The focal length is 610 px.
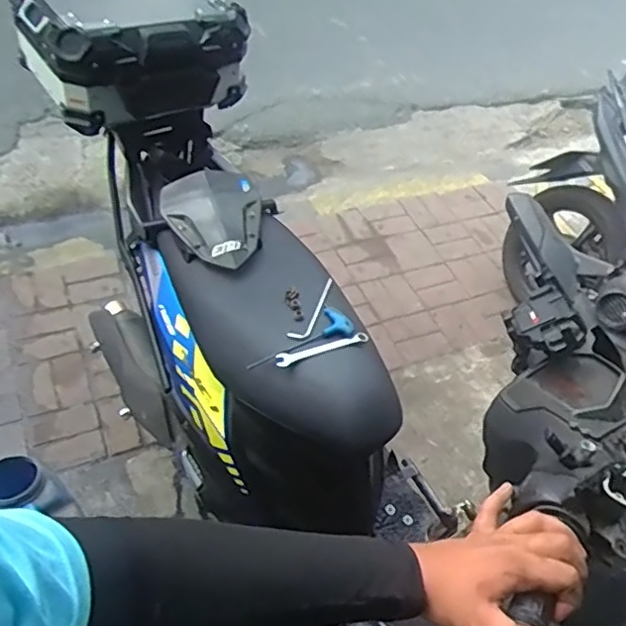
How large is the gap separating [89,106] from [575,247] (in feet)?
5.440

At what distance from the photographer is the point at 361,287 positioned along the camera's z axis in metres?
2.428

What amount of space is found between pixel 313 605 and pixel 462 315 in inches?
77.30

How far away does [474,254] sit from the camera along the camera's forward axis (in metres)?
2.635

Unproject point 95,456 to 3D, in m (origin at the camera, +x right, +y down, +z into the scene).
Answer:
(-0.658, 0.433, 1.855)

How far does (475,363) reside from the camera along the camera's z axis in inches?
85.66

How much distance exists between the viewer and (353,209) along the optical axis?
2.691 meters

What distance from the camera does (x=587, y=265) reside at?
6.786ft

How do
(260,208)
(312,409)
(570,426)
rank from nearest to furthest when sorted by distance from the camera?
1. (570,426)
2. (312,409)
3. (260,208)

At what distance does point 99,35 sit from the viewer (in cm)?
116.2

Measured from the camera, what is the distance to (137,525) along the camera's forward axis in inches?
17.74

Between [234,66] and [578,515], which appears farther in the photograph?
[234,66]

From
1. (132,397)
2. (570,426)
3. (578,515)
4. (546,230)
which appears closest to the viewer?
(578,515)

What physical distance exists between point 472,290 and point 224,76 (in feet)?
4.571

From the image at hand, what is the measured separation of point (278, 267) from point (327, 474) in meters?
0.427

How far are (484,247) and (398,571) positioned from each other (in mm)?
2352

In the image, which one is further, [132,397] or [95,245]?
[95,245]

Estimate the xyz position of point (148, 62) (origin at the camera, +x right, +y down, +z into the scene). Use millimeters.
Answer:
(-331, -502, 1228)

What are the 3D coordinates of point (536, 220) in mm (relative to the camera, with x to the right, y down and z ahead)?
(779, -323, 2137)

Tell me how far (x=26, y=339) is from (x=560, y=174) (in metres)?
1.970

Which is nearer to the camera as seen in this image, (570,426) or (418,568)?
(418,568)

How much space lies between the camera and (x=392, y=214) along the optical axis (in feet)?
8.886

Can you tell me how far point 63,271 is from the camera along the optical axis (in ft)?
7.603
